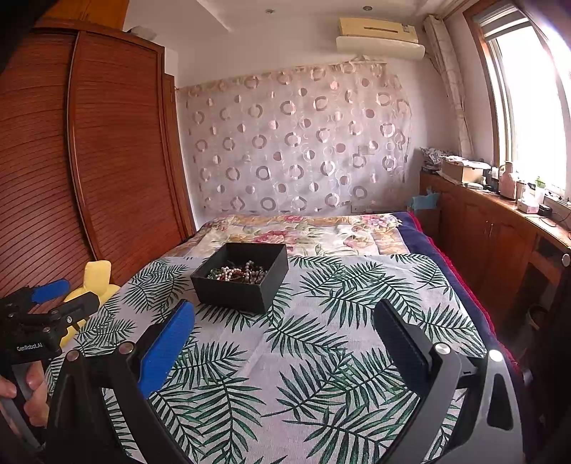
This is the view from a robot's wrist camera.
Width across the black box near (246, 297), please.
15.7 cm
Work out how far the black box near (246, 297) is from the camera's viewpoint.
31.3 cm
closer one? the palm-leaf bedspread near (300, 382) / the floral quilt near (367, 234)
the palm-leaf bedspread
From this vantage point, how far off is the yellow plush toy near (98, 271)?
52.7 cm
